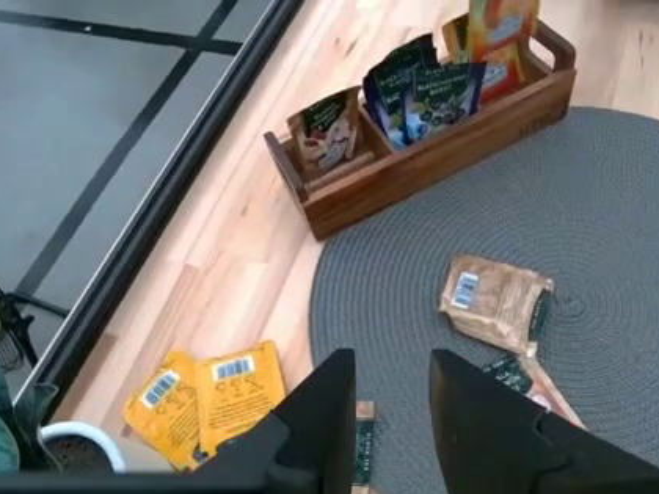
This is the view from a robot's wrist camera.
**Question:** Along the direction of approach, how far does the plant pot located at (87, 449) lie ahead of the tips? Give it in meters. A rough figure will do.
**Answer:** 0.15 meters

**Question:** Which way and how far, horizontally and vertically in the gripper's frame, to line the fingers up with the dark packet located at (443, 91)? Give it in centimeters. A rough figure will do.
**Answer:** 6 centimeters right, 6 centimeters up

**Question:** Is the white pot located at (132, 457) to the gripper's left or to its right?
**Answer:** left

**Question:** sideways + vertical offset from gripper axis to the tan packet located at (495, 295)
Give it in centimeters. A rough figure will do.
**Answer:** 9 centimeters right, 7 centimeters down

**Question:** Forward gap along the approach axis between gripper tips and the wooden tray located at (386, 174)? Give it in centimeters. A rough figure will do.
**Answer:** 30 centimeters

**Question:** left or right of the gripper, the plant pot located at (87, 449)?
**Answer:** left

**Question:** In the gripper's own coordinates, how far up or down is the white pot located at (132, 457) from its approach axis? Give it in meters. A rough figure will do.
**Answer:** 0.15 meters down

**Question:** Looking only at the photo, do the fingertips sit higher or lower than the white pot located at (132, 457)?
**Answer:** higher

